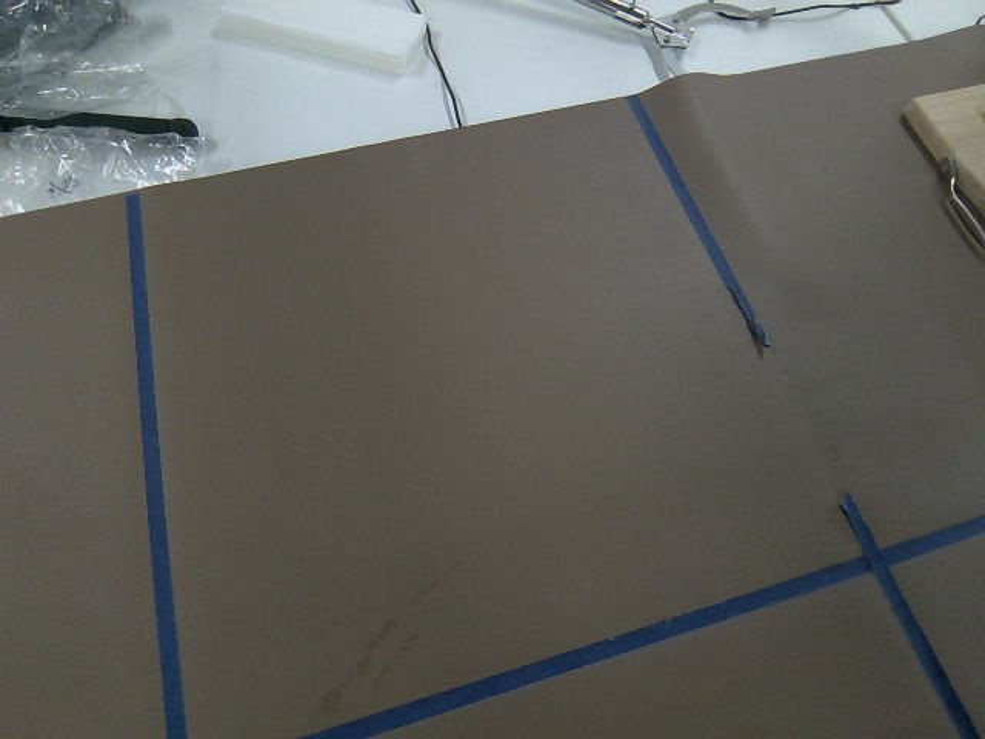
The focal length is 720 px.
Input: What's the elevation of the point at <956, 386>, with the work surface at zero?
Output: 0.0 cm
